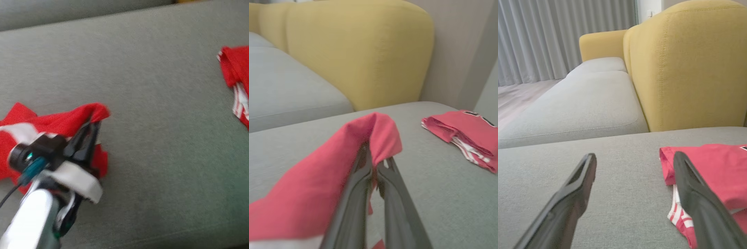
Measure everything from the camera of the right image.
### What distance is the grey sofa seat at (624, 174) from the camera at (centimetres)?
Around 33.9 cm.

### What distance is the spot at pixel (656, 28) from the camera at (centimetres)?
Around 58.2 cm.

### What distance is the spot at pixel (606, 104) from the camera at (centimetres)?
Around 80.6 cm.

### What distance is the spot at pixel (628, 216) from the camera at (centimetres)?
Around 25.6 cm.

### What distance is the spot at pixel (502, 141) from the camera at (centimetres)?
Around 68.6 cm.

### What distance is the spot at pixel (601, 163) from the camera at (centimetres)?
Around 38.1 cm.

